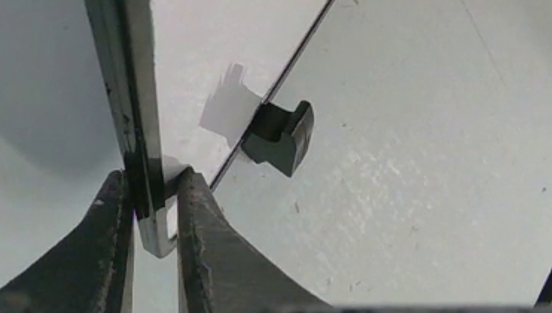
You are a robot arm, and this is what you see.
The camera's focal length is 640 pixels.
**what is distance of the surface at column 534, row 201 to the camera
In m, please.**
0.362 m.

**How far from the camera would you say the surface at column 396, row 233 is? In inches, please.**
11.4 in.

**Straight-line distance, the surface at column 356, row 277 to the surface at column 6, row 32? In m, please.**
0.171 m.

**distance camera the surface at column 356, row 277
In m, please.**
0.275 m.

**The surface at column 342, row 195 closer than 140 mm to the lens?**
No.

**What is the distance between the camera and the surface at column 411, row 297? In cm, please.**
29.8 cm.

